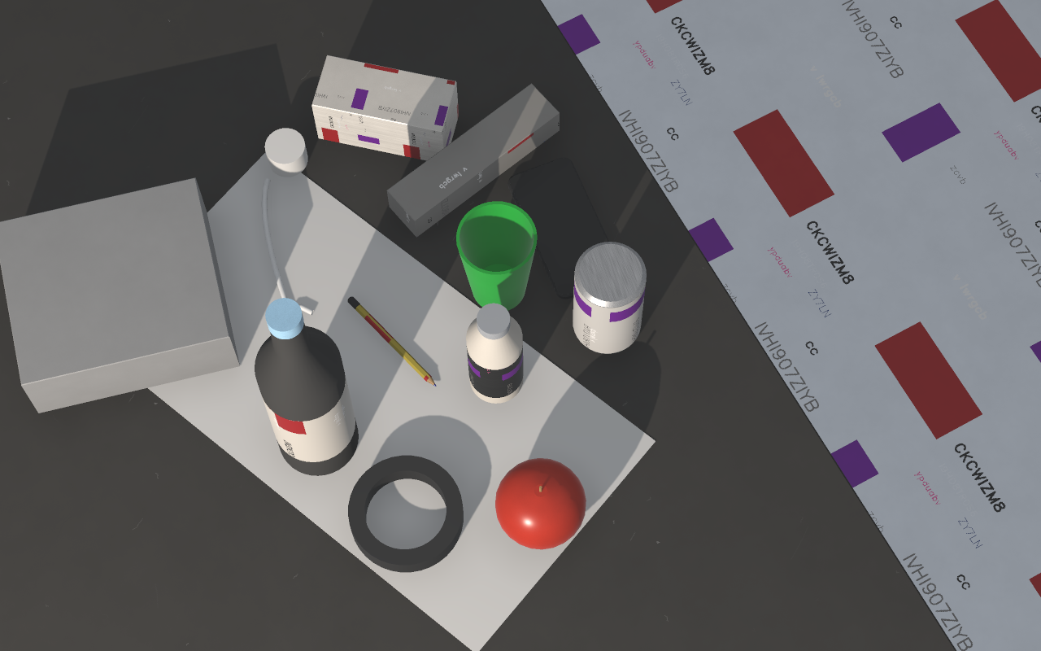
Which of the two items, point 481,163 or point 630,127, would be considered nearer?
point 481,163

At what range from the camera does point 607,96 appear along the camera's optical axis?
3.01m

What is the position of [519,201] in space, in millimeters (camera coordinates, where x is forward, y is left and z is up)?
(2124, 1, 122)

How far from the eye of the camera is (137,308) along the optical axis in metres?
2.01

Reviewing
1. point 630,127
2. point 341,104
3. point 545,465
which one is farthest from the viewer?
point 630,127

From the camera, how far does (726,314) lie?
2.08 metres

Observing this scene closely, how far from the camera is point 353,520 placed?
78.05 inches

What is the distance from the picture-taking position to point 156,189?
2.06 metres

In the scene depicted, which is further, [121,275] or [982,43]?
[982,43]

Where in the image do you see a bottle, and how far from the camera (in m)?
[305,392], 1.842 m

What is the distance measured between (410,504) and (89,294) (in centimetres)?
35.9

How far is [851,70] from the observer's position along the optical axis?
3.02 metres

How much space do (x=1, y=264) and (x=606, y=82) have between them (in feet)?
3.92

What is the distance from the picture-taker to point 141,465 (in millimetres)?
2031

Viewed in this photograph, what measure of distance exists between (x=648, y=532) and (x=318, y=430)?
0.33 meters

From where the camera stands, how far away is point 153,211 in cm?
204.8

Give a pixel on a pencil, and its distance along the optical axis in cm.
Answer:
[390,340], 206.9 cm

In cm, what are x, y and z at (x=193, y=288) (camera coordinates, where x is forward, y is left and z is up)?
(201.7, 30.7, 3.5)

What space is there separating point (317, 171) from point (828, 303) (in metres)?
0.97
